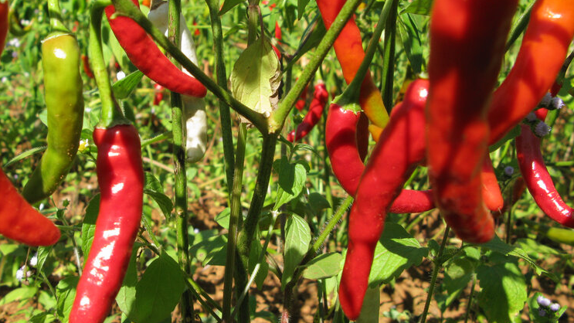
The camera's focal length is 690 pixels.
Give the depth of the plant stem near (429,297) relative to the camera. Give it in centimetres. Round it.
Approx. 44cm.
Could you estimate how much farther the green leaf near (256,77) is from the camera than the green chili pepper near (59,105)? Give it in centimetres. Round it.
Approx. 8cm.
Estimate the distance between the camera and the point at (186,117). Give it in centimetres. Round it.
Approx. 41cm.
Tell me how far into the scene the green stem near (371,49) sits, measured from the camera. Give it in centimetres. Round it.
Approx. 31cm.
